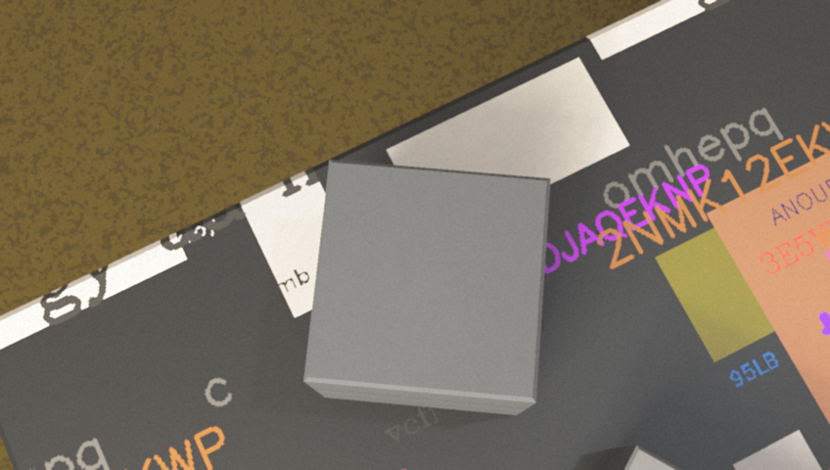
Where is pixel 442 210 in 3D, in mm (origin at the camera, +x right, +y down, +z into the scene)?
(6, -6, 224)

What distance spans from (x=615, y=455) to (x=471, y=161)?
0.087 metres

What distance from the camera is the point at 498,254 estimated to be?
222 mm

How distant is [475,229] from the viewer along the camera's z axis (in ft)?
0.732

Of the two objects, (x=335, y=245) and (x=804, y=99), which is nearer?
(x=335, y=245)

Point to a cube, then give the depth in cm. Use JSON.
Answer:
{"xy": [429, 288], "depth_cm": 22.0}

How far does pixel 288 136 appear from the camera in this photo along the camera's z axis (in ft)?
3.376

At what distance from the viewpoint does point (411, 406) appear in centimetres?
26.4

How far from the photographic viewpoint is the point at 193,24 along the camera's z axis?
105.8 centimetres

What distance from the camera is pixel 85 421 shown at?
0.264 metres

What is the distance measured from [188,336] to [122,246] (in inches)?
30.36

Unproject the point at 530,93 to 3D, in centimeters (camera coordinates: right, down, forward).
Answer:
(3.2, -3.9, 28.3)

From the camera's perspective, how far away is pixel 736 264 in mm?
271

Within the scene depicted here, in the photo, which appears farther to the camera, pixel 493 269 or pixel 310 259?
pixel 310 259

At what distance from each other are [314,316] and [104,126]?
0.875 metres

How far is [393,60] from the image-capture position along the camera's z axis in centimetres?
104.7

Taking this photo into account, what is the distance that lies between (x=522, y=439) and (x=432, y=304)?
6.1 cm
